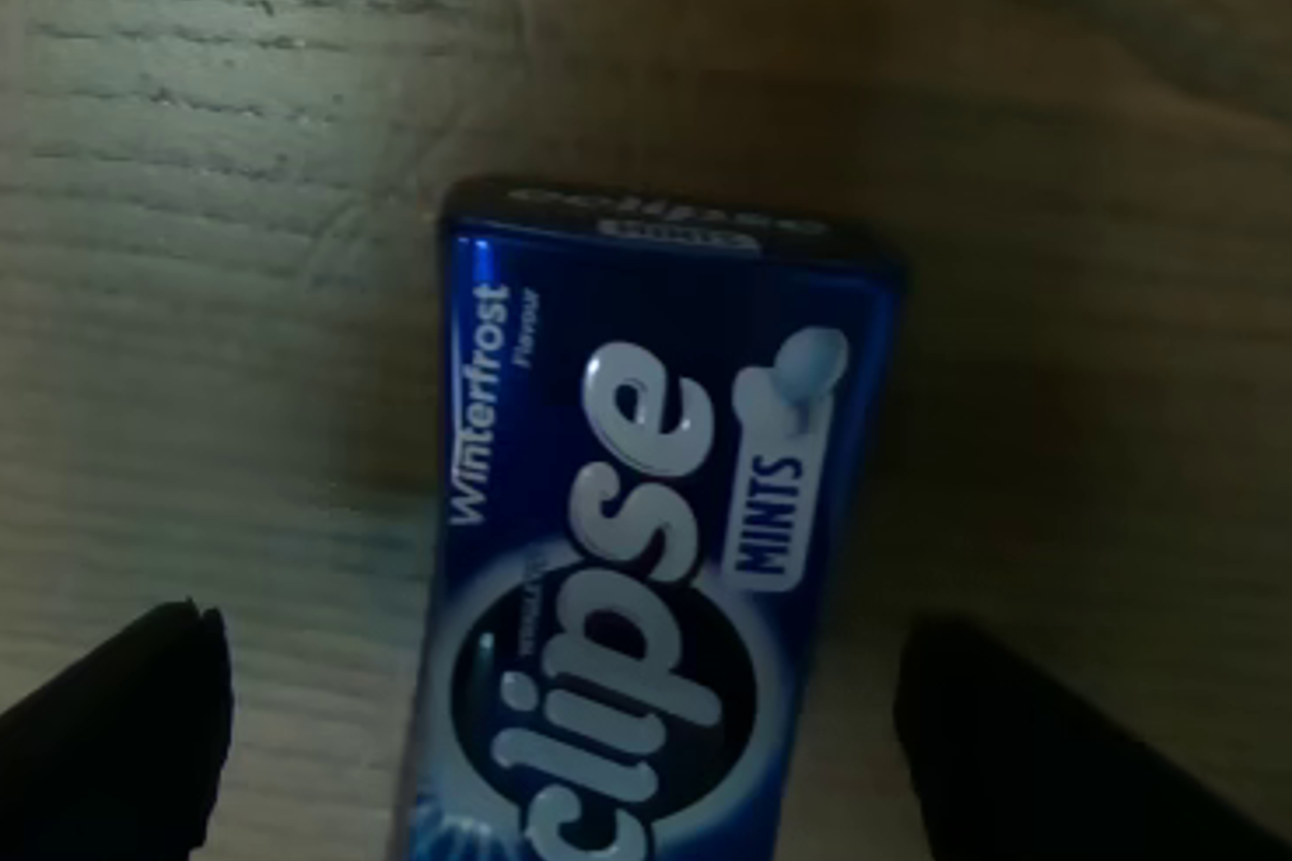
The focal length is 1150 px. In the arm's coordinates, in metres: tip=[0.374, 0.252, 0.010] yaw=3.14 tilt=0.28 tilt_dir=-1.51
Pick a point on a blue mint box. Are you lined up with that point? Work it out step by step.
Blue mint box: pixel (638, 568)
Where the gripper would land: (582, 614)
Error right in the image ≈ 0.004 m
Error up in the image ≈ 0.006 m
Image right, in the arm's axes = (cos(yaw), sin(yaw)) = (cos(3.14), sin(3.14)) = (-1.000, 0.002)
Image up, in the arm's axes = (-sin(yaw), cos(yaw)) = (-0.002, -1.000)
Move = error right * image right + error up * image up = 0.004 * (-1.000, 0.002) + 0.006 * (-0.002, -1.000) = (-0.004, -0.006) m
Goal = tip + move = (0.374, 0.252) + (-0.004, -0.006) = (0.370, 0.246) m
Distance to move = sqrt((-0.004)^2 + (-0.006)^2) = 0.007 m
Lined up (within 0.02 m)? 0.007 < 0.02, so yes
